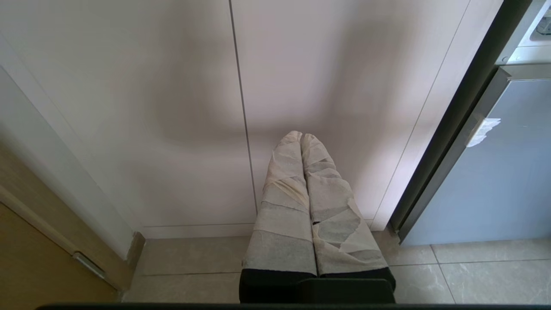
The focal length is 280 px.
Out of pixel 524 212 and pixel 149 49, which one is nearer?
pixel 149 49

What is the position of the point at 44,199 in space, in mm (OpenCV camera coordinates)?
(-558, 104, 674)

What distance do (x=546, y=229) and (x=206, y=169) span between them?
1.302 metres

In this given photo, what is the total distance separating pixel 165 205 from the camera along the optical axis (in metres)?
1.004

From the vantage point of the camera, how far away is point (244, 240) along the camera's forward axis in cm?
116.5

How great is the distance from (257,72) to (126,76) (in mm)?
291

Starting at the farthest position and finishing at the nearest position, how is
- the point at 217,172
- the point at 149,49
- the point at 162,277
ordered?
the point at 162,277, the point at 217,172, the point at 149,49

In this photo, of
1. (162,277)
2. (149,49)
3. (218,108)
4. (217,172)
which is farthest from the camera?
(162,277)

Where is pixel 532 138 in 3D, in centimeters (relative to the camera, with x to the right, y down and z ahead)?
(65.0, -4.5, 69.5)

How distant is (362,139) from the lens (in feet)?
2.629

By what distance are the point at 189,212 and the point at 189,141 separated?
1.243 feet

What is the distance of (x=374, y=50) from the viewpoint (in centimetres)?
60.2

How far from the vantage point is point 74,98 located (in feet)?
2.135

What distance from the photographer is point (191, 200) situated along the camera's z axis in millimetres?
991

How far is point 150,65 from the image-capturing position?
0.602 m

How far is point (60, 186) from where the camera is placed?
726 millimetres

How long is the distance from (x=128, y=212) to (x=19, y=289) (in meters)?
0.405

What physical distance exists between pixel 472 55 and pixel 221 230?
1010 mm

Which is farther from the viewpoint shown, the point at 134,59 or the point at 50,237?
the point at 50,237

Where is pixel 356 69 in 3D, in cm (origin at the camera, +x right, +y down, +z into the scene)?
(18.6, -19.8, 63.6)

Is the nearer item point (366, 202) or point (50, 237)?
point (50, 237)

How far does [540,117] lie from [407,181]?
397 millimetres

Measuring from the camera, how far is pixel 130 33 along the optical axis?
550mm
